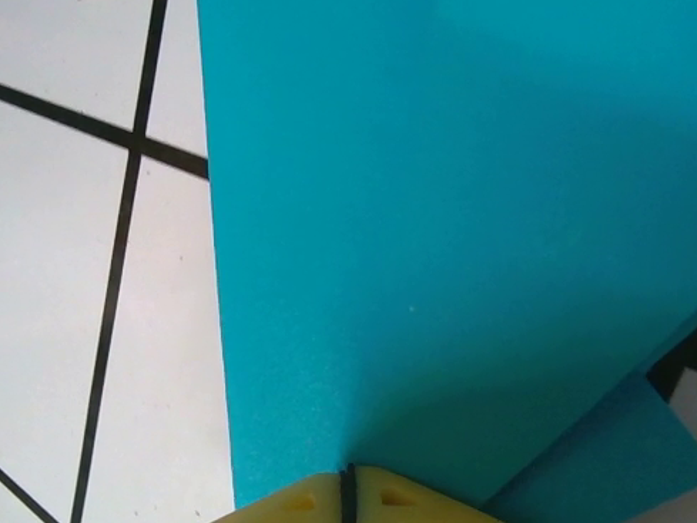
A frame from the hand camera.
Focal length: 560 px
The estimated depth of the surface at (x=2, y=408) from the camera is 14.6 centimeters.
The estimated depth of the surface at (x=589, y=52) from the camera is 6.5 centimeters.
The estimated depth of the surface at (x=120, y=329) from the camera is 11.9 centimeters.
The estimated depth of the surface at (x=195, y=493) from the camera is 11.2 centimeters.
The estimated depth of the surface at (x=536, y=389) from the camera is 7.1 centimeters.
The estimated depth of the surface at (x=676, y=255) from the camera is 6.3 centimeters.
